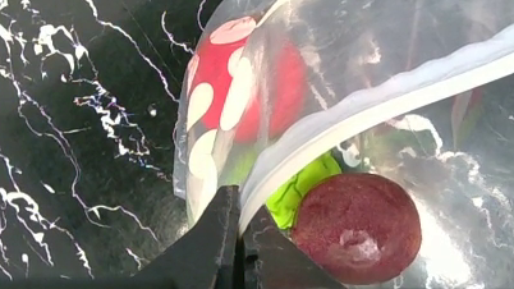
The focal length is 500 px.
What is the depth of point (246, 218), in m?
0.117
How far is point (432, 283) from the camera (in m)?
0.353
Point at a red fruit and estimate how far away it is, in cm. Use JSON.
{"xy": [356, 228], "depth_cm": 24.6}
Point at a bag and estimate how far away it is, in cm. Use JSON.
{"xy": [483, 100], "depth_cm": 34.5}
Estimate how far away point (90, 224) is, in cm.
38.3
